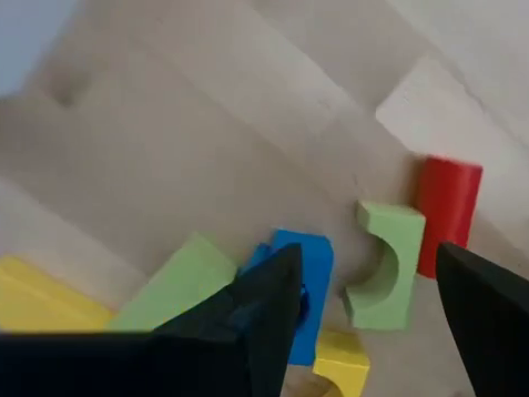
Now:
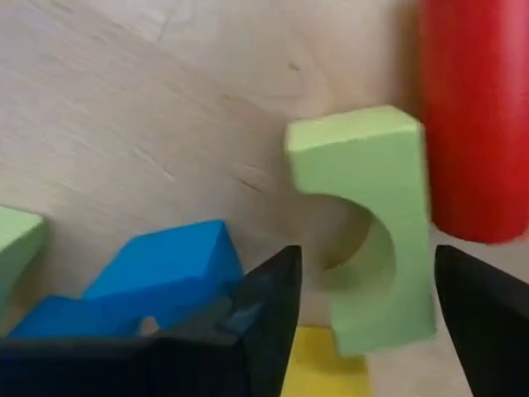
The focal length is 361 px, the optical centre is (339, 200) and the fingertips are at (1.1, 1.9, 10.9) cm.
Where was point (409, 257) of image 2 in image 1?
[404, 279]
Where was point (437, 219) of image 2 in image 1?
[422, 266]
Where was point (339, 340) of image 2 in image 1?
[353, 319]
